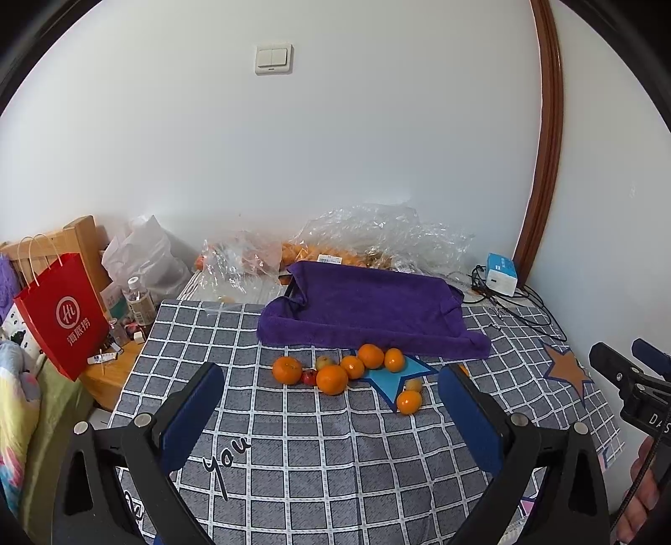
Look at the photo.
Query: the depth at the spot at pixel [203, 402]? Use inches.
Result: 3.3 in
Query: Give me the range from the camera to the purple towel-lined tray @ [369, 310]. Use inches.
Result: 19.1 in
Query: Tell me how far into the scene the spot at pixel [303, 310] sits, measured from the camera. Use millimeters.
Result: 468 mm
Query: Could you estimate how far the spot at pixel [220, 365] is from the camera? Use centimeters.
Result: 35.2 cm
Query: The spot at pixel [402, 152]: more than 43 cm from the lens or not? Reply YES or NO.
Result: YES
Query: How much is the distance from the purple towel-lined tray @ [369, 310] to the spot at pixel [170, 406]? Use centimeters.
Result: 43.6 cm
